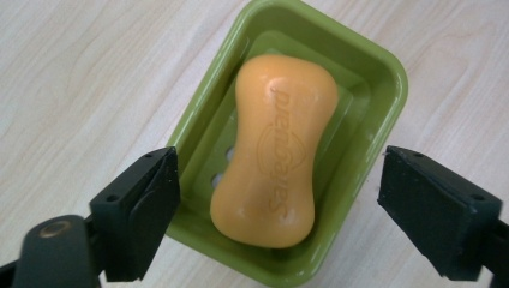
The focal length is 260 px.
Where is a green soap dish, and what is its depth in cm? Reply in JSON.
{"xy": [384, 90], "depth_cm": 13.7}
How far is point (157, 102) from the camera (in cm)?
15.6
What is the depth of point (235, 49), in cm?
12.7
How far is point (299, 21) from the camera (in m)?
0.14
